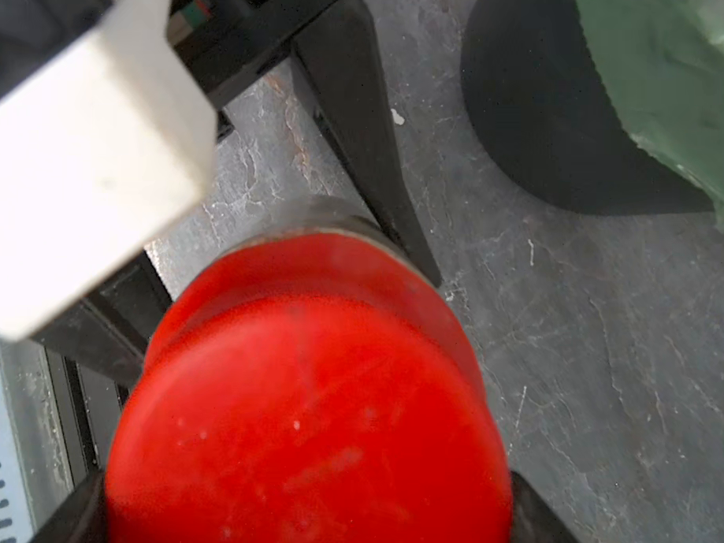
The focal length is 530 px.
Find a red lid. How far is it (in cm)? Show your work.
Location: (311, 503)
Endpoints: (111, 452), (503, 452)
Apparent size = 503 − 111 = 392 px
Actual size ≈ 5.9 cm
Depth = focal length × actual size / apparent size = 530 × 5.9 / 392 = 8.0 cm
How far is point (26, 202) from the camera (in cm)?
5.4
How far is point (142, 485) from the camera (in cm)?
8.0
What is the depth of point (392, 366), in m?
0.08
